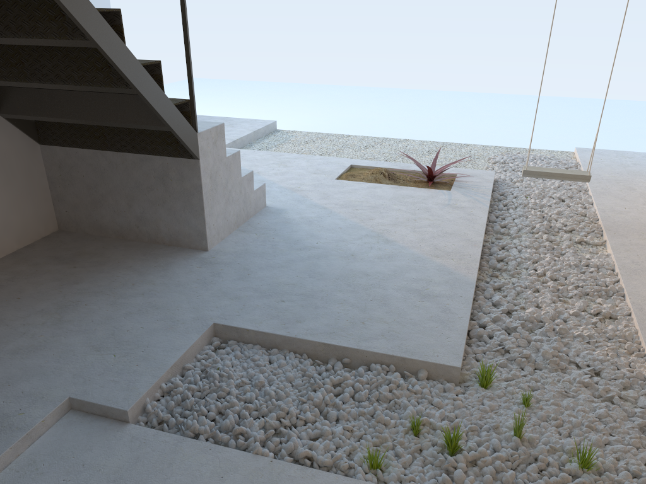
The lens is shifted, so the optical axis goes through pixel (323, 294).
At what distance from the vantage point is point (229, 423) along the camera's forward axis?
216 centimetres

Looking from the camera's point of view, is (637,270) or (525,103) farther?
(525,103)

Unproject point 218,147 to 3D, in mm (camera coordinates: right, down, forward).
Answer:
(-645, -908, 3439)

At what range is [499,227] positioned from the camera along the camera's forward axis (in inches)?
163

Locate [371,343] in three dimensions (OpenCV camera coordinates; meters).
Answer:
(0.22, 0.23, 2.58)

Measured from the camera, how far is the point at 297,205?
14.2 ft

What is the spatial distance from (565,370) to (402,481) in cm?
108

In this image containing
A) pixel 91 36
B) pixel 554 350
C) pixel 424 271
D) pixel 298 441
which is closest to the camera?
pixel 298 441

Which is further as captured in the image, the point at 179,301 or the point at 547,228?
the point at 547,228

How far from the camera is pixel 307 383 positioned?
96.3 inches

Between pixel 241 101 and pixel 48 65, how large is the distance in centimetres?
1138

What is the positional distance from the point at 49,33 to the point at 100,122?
2.38ft

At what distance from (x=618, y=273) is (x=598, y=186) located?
1943 mm

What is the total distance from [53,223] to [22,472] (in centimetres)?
227

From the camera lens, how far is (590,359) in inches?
103

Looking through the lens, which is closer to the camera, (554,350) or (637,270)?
(554,350)

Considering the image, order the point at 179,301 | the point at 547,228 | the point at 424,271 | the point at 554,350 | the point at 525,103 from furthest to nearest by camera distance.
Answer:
the point at 525,103, the point at 547,228, the point at 424,271, the point at 179,301, the point at 554,350

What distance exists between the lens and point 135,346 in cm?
254

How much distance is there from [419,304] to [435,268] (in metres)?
0.47

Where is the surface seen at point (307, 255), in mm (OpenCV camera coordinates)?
(-96, -244, 3470)

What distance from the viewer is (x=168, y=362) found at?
7.99ft

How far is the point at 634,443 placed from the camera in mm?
2120

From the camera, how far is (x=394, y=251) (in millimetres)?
3535
